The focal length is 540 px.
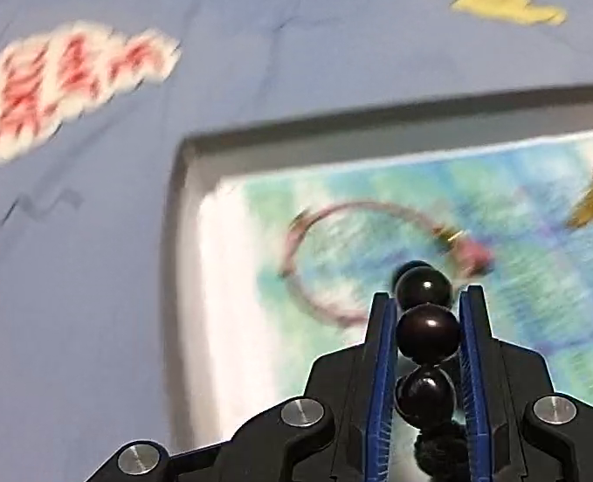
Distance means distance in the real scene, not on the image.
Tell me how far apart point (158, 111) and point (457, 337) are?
25.5cm

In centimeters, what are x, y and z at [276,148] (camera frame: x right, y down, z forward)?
(-1.0, -4.5, 26.3)

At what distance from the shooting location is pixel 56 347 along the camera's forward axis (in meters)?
0.213

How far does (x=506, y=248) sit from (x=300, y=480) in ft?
0.635

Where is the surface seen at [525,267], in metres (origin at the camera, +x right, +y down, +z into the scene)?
(0.102, 0.013, 0.227)

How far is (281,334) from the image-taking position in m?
0.213

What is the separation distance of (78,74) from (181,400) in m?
0.264

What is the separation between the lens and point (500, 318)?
0.211m

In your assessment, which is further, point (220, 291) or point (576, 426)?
point (220, 291)

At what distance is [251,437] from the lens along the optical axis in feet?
0.244

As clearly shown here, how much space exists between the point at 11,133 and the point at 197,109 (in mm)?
124

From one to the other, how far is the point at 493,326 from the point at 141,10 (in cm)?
36.6

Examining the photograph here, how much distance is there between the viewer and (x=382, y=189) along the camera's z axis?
0.264 metres

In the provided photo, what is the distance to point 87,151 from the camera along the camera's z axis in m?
0.291

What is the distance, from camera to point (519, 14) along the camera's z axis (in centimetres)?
39.6

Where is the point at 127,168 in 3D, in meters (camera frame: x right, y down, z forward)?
(-0.094, -0.037, 0.283)

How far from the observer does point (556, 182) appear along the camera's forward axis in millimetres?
262

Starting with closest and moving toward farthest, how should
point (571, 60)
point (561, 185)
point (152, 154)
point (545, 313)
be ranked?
point (545, 313), point (561, 185), point (152, 154), point (571, 60)

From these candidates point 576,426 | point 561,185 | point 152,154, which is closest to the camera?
point 576,426

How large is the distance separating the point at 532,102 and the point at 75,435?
276 millimetres

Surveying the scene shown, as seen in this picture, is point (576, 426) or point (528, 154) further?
point (528, 154)

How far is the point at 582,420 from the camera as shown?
67mm

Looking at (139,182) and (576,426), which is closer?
(576,426)
